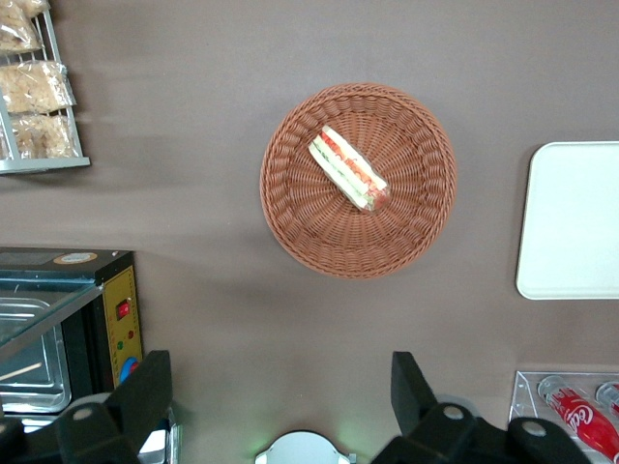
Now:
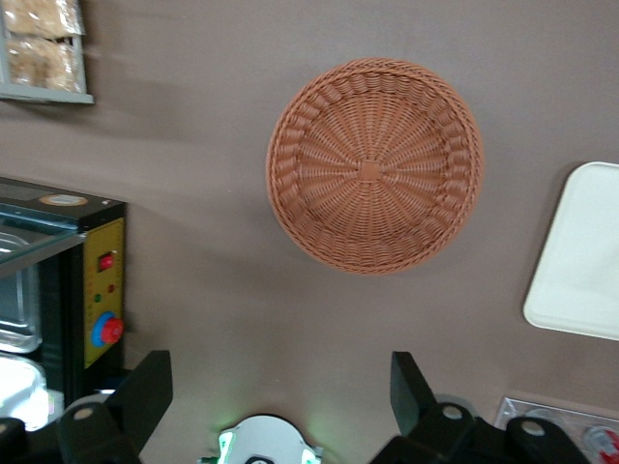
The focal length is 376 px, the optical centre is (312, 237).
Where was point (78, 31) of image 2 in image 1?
[70, 102]
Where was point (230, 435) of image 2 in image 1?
[265, 458]
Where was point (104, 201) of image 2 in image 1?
[113, 253]
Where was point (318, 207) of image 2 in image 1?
[313, 224]
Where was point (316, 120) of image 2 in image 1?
[299, 146]
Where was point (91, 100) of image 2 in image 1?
[88, 161]
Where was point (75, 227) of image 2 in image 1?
[93, 280]
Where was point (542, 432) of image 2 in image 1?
on the gripper
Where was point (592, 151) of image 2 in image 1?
[547, 134]
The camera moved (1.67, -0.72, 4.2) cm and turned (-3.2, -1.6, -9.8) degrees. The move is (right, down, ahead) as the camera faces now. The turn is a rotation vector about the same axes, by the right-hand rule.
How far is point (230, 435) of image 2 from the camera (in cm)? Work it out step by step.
Same point in image 1: (265, 458)
Lens distortion: small
With the camera's turn undone = (265, 458) rotated by (3.2, 1.6, 9.8) degrees = (243, 420)
Parallax in y = 420 - 435 = -15 px
Pixels from centre = 420 - 237 = 183 px
Depth = (focal length * move down - pixels from centre * move ahead) / parallax = (376 * (-0.72) - 183 * 4.2) / (-15) = (-270.72 - 768.6) / (-15) = -1039.32 / (-15) = 69.3 cm
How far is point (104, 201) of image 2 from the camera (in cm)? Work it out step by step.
Same point in image 1: (113, 253)
Lens distortion: small
With the camera's turn undone = (113, 253) rotated by (3.2, 1.6, 9.8) degrees = (128, 199)
Parallax in x = 128 - 104 = 24 px
Pixels from centre = 128 - 312 = -184 px
Depth = (focal length * move right - pixels from centre * move ahead) / parallax = (376 * 1.67 - (-184) * 4.2) / 24 = (627.92 - (-772.8)) / 24 = 1400.72 / 24 = 58.4 cm
